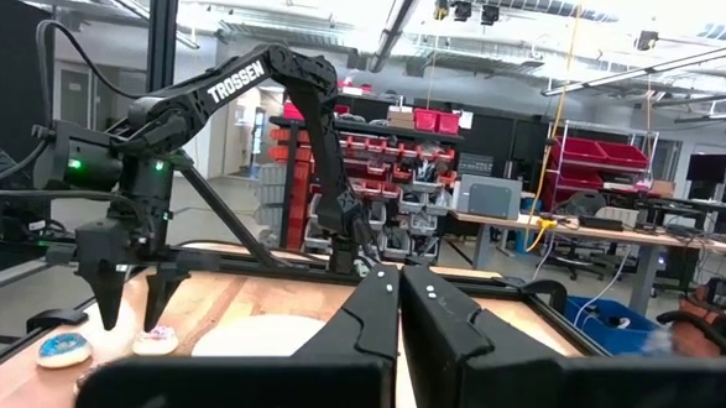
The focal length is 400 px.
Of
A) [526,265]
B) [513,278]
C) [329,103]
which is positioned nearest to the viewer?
[329,103]

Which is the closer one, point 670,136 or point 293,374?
point 293,374

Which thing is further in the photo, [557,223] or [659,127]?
[659,127]

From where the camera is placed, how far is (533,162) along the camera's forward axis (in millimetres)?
3886

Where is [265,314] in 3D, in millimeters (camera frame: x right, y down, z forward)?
(-145, 164, 593)

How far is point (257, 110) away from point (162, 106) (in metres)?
4.39

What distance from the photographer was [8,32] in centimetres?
223.4

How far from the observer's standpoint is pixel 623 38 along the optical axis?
4.21 meters

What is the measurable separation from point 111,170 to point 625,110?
579.1cm

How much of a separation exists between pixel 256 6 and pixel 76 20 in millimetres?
2068

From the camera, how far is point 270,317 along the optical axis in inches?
21.26

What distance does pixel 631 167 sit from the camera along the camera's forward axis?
349.5cm

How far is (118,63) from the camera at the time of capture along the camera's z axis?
4.45m

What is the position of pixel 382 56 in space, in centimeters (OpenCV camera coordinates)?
(23.2, -174.1, 472.0)

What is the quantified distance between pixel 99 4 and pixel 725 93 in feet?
23.49

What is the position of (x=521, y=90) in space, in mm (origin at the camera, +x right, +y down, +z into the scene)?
(1910, -1367, 4845)

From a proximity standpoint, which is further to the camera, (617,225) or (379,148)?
(617,225)

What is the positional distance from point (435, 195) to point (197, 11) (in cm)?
387.4

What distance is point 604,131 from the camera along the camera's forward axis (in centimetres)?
482.1

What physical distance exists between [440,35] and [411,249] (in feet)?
10.13

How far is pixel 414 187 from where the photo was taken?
89.04 inches

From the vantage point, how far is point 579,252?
3641 mm

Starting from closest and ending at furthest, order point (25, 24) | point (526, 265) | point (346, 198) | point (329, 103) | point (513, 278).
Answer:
point (329, 103), point (346, 198), point (513, 278), point (25, 24), point (526, 265)
